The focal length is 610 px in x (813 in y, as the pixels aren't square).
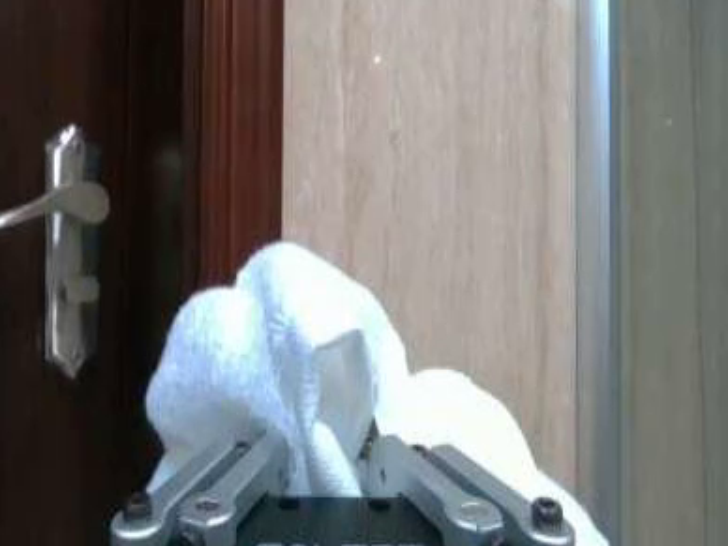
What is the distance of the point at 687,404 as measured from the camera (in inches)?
30.97

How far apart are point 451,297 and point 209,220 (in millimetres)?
296

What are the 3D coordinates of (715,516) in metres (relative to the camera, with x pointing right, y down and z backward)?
(0.400, 0.209, -0.766)

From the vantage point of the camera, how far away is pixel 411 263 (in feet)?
2.02

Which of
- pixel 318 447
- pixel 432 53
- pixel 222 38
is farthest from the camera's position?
pixel 432 53

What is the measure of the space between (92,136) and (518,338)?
0.50m

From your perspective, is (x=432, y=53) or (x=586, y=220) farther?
(x=586, y=220)

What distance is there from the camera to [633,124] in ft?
2.70

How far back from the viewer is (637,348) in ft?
2.69

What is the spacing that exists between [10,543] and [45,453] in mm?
57

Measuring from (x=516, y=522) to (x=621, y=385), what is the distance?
29.81 inches

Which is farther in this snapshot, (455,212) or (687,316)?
(687,316)

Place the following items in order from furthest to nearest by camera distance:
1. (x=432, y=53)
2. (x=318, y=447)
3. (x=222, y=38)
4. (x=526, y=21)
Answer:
(x=526, y=21) > (x=432, y=53) > (x=222, y=38) > (x=318, y=447)

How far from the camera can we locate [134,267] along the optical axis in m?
0.50

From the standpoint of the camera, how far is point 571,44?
81.9 cm

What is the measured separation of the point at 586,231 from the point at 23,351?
674mm

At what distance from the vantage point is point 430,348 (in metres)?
0.64

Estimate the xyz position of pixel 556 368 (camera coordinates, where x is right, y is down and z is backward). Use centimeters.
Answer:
(23.6, 8.9, -80.4)

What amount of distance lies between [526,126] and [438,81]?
16.0 centimetres

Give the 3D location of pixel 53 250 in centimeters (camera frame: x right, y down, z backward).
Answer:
(-25.3, -1.3, -46.4)

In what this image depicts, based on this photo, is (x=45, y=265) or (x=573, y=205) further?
(x=573, y=205)

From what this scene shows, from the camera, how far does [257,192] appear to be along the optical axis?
18.63 inches

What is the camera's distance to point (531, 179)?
761 mm
